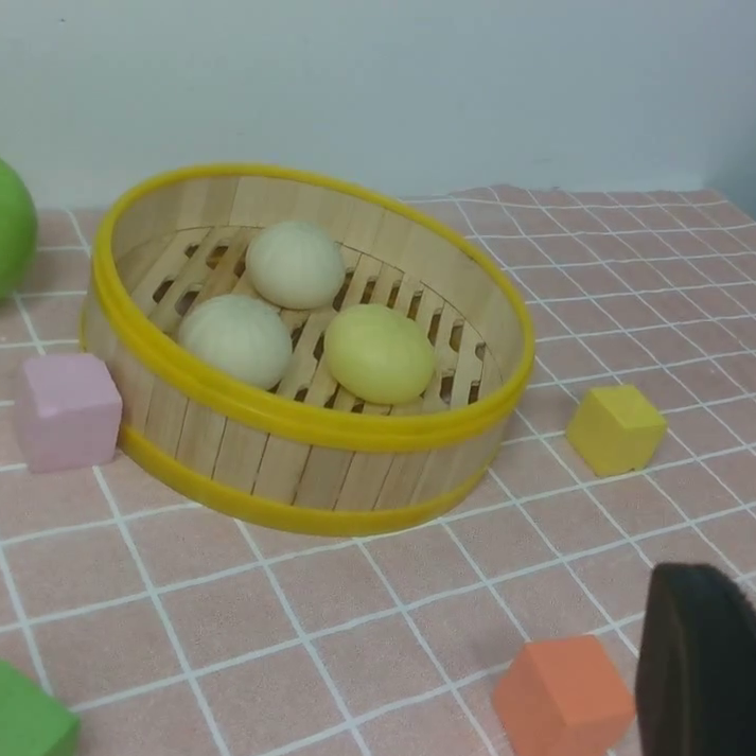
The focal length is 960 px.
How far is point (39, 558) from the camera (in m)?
0.37
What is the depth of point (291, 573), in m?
0.41
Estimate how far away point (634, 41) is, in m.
0.74
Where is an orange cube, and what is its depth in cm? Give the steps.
Position in the image: (562, 696)
Edges: (505, 729), (621, 676)
Apparent size = √((621 − 505)² + (729 − 676)²) = 128 px
Real size ≈ 4.9 cm
Distance = focal length × real size ÷ apparent size = 960 × 4.9 ÷ 128 = 36.8 cm
